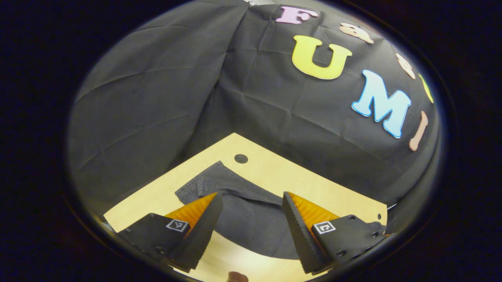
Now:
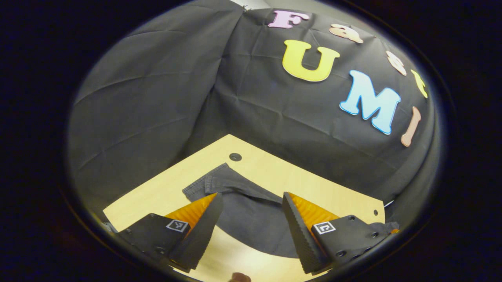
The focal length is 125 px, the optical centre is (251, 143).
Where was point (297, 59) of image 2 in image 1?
[308, 55]
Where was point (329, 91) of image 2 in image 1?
[341, 90]
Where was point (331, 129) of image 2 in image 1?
[342, 130]
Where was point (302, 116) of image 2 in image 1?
[312, 116]
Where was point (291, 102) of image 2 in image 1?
[301, 100]
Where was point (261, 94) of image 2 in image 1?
[268, 91]
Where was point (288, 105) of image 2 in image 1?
[297, 103]
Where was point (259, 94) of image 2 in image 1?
[266, 90]
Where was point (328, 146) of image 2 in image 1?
[338, 148]
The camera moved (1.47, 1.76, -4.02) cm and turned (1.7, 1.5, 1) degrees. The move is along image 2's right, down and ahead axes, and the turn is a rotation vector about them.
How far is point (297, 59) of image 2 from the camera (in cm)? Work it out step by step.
In image 1: (308, 55)
Lens distortion: too large to triangulate
Depth ≈ 45.9 cm
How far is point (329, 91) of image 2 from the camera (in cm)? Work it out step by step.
In image 1: (341, 90)
Lens distortion: too large to triangulate
Depth ≈ 45.2 cm
